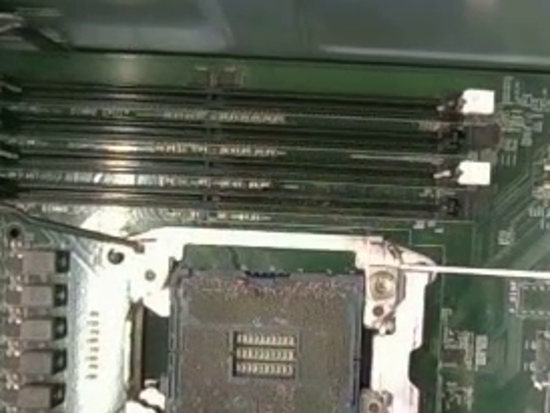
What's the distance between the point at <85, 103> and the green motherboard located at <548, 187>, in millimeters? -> Close to 146mm.
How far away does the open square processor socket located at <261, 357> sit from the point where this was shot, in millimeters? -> 244mm.
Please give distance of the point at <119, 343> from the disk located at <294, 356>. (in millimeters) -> I can't see the disk here.
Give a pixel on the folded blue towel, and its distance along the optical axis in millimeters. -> The camera can't see the folded blue towel from here.
